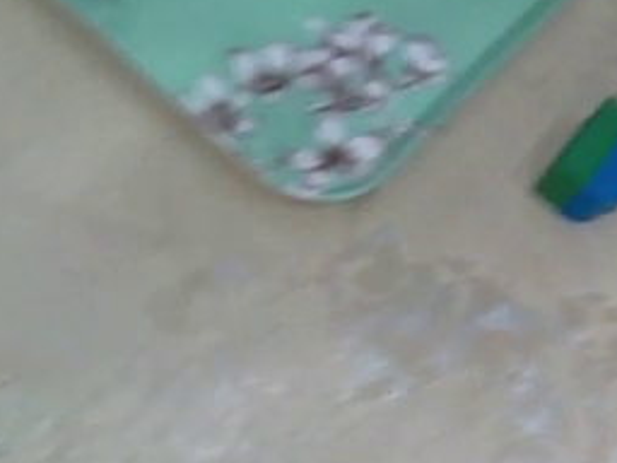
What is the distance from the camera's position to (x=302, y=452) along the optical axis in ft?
1.55

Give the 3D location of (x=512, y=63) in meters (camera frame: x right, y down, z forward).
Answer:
(0.113, -0.094, 0.585)

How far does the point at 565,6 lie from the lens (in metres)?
0.61

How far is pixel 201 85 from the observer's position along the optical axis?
1.719ft

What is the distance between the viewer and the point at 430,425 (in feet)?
1.61

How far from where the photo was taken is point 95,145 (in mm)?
504

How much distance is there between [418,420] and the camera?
0.49 metres

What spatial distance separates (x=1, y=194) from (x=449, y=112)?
213 millimetres

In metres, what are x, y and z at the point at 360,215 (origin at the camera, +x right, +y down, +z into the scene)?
(0.027, -0.007, 0.524)

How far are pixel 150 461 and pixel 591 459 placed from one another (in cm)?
21.1

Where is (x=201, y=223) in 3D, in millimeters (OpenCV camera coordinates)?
(-45, -2, 501)

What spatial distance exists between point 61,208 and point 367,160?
0.461 ft

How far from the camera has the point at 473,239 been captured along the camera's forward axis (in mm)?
536

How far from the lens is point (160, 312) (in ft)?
1.58

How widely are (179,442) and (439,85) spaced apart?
22.9 centimetres

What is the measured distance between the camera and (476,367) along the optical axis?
508 mm
